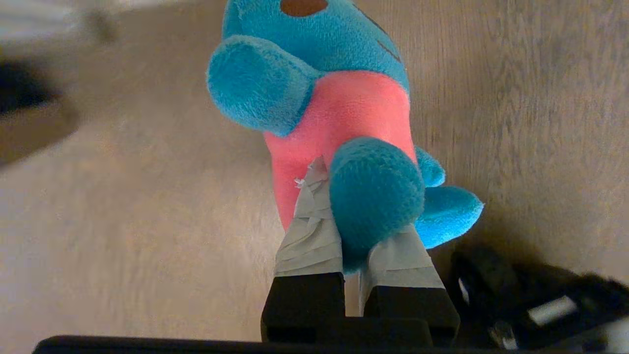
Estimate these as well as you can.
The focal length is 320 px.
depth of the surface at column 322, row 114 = 132 mm
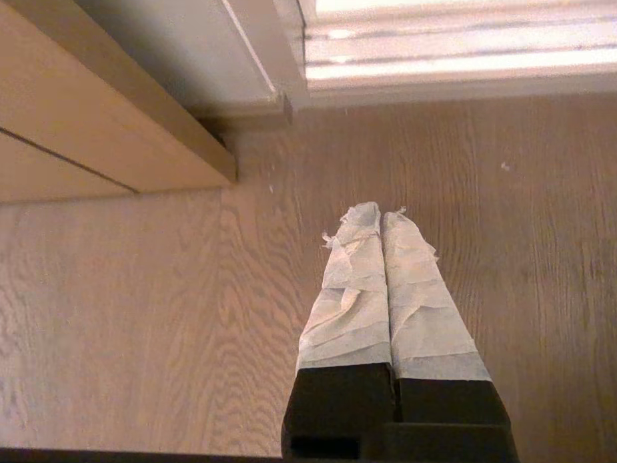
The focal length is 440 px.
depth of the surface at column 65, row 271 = 693 mm
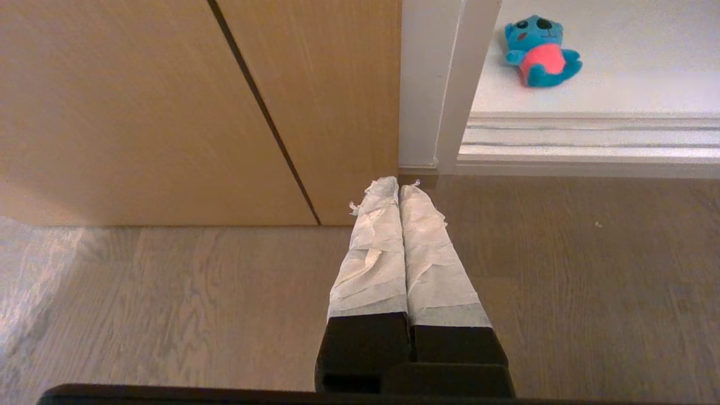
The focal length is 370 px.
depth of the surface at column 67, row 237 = 784 mm
